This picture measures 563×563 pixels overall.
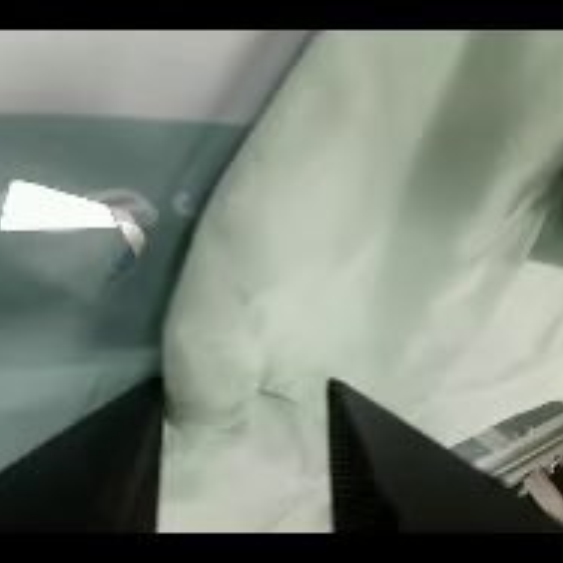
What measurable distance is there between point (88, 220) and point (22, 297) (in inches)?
0.82

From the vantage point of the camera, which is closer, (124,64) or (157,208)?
(124,64)

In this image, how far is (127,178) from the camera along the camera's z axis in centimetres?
13.9

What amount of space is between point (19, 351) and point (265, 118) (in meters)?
0.072

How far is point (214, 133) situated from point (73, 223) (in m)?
0.033

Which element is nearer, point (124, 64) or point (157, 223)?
point (124, 64)

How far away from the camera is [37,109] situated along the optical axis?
0.383ft

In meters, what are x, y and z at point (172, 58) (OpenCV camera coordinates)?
(-0.020, -0.040, 0.129)

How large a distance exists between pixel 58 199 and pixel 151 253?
30 mm

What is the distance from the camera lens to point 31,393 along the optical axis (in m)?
0.164

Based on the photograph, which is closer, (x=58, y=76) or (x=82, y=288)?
(x=58, y=76)

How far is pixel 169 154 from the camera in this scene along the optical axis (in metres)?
0.141

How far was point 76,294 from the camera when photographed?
0.151m

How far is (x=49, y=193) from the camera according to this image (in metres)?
0.129

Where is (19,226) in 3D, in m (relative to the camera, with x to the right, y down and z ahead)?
(-0.048, -0.010, 0.130)

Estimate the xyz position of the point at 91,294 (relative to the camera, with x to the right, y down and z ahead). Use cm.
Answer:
(-4.1, 0.3, 15.4)

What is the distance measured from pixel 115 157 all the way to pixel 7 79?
0.026 meters

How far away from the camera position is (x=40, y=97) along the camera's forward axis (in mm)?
116

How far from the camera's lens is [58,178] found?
0.128 metres

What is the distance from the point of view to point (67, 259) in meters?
0.143

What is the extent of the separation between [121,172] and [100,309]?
3.7 centimetres
